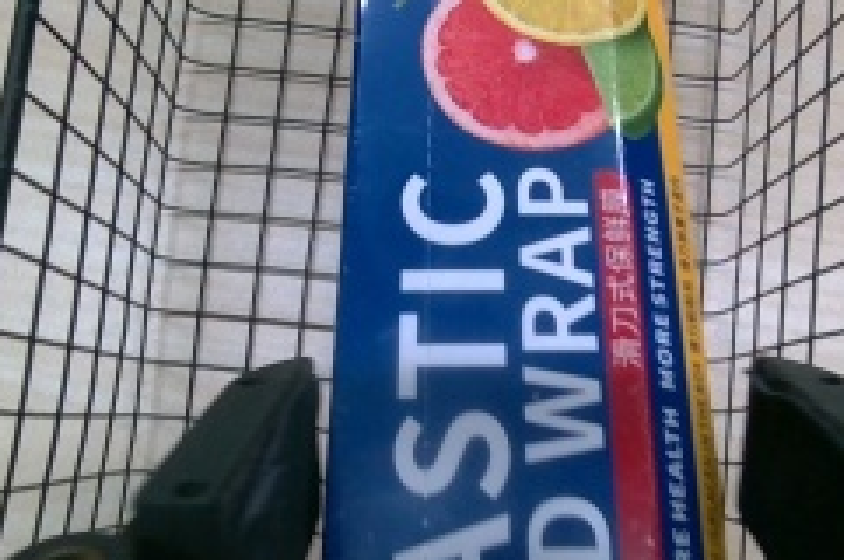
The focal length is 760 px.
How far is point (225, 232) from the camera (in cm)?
19.3
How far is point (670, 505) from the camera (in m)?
0.079
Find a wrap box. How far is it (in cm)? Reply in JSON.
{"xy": [523, 379], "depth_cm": 8.2}
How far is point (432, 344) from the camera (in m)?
0.083
